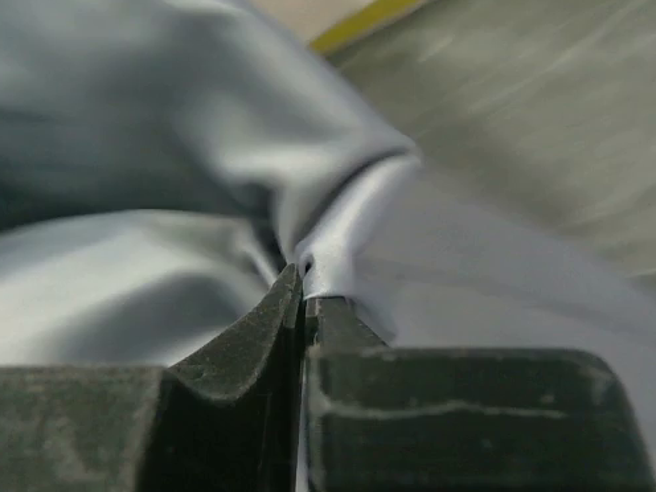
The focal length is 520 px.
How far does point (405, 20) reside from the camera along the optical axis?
1.307ft

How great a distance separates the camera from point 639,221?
346mm

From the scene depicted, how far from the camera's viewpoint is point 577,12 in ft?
1.27

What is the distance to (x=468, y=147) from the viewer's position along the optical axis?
0.37 metres

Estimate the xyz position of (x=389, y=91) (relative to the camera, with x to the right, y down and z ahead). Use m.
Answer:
(0.046, -0.116, 0.384)

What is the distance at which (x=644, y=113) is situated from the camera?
0.36m

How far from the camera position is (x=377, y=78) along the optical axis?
387 mm

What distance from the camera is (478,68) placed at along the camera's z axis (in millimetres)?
383

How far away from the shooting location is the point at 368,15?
0.36m

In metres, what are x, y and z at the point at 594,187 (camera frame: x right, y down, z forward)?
(0.184, -0.041, 0.354)

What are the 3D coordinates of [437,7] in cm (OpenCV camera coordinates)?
(8.6, -18.9, 39.9)

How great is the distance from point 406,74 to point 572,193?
147 mm

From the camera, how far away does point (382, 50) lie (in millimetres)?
393
